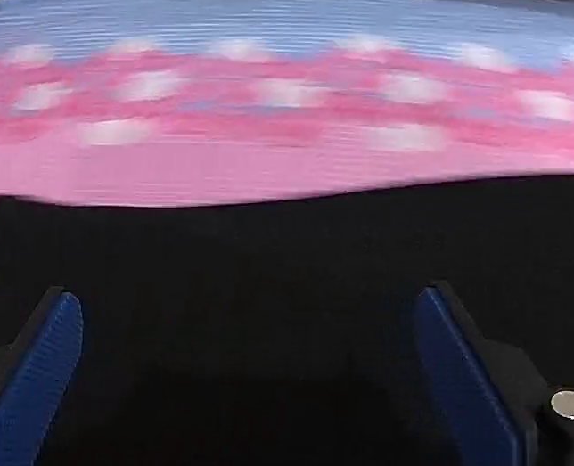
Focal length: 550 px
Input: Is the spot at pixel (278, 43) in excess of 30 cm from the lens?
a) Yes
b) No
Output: a
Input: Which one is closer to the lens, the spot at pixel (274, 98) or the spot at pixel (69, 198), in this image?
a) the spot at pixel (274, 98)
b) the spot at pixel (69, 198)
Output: b
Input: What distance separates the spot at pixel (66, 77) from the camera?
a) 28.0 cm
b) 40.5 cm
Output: b
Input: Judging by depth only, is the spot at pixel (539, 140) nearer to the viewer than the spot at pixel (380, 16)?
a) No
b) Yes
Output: b
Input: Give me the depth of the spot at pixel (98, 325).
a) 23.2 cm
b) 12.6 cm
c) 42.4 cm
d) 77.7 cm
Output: a
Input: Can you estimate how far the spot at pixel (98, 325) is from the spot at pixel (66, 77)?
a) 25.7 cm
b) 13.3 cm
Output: a
